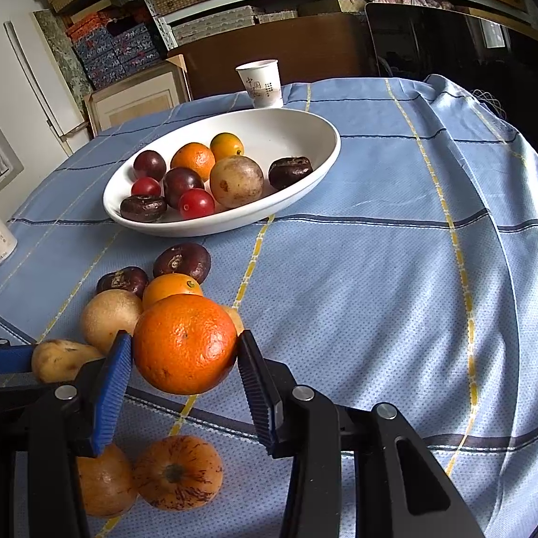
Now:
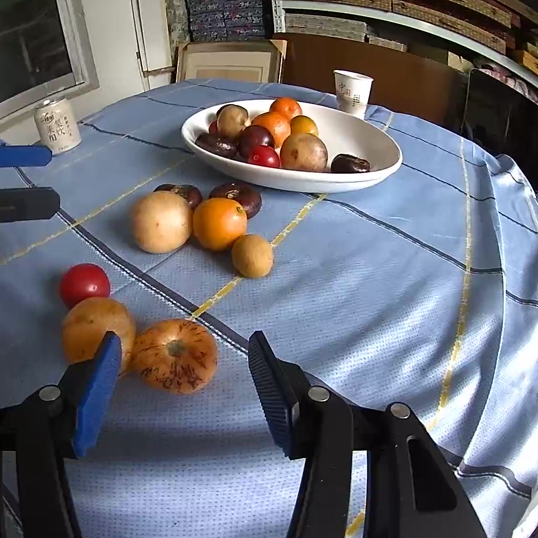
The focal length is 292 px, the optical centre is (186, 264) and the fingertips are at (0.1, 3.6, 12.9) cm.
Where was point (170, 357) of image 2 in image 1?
[171, 485]
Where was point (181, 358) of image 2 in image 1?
[182, 483]
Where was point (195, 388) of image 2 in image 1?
[209, 499]
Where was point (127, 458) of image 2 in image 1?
out of view
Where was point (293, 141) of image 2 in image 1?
[219, 171]
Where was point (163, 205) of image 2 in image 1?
[106, 311]
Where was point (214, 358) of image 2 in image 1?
[216, 466]
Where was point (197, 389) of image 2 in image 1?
[212, 498]
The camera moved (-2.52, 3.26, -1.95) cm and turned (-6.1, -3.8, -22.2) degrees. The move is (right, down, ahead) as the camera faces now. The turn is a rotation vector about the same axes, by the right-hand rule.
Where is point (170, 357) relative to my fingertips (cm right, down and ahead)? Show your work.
In image 1: (171, 485)
Lens distortion: too large to triangulate
Depth by eye: about 12.8 cm
Right of the camera = (x - centre x) * depth / focal length = (170 - 186) * 12.8 / 292 = -0.7 cm
Down from the camera = (y - centre y) * depth / focal length = (357 - 264) * 12.8 / 292 = 4.1 cm
Offset = (right, down, depth) - fingertips = (-0.7, 4.1, 12.8) - (0.1, 3.6, 12.9) = (-0.8, 0.5, -0.1) cm
Would closing now pinch that exact spot? yes
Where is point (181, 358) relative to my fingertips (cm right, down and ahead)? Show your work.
In image 1: (182, 483)
Lens distortion: too large to triangulate
Depth by eye: about 12.7 cm
Right of the camera = (x - centre x) * depth / focal length = (181 - 186) * 12.7 / 292 = -0.2 cm
Down from the camera = (y - centre y) * depth / focal length = (358 - 264) * 12.7 / 292 = 4.1 cm
Offset = (right, down, depth) - fingertips = (-0.2, 4.1, 12.7) - (0.1, 3.6, 12.9) = (-0.3, 0.5, -0.2) cm
Would closing now pinch that exact spot? yes
